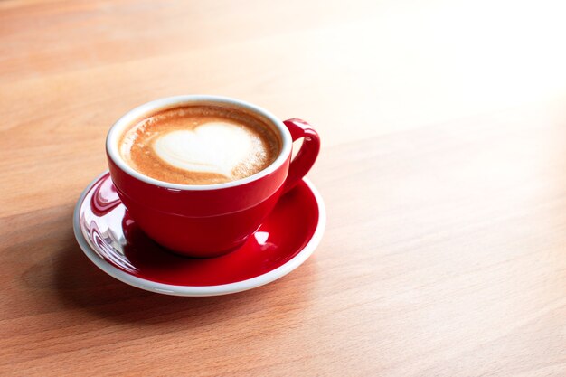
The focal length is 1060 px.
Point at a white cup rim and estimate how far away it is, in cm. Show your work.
Position in the image: (183, 101)
Opposite edges: (106, 137), (292, 141)
Size in the image = √((292 - 106)² + (141 - 137)²) = 186 px
Actual size ≈ 10.9 cm
Distance = focal length × actual size / size in the image = 1060 × 10.9 / 186 = 62.1 cm
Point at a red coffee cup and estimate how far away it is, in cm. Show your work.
Position in the image: (209, 203)
Opposite edges: (124, 203), (314, 162)
Size in the image = √((314 - 124)² + (203 - 162)²) = 194 px
Actual size ≈ 10.7 cm
Distance = focal length × actual size / size in the image = 1060 × 10.7 / 194 = 58.5 cm
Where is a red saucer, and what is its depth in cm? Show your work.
Position in the image: (188, 272)
Opposite edges: (78, 241), (316, 245)
Size in the image = √((316 - 78)² + (245 - 241)²) = 238 px
Actual size ≈ 13.7 cm
Distance = focal length × actual size / size in the image = 1060 × 13.7 / 238 = 61.0 cm
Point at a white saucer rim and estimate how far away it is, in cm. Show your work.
Position in the image: (202, 289)
Opposite edges: (89, 259), (312, 253)
Size in the image = √((312 - 89)² + (259 - 253)²) = 223 px
Actual size ≈ 11.9 cm
Distance = focal length × actual size / size in the image = 1060 × 11.9 / 223 = 56.6 cm
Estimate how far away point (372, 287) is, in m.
0.597
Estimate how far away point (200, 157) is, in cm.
59.8
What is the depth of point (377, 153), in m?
0.726
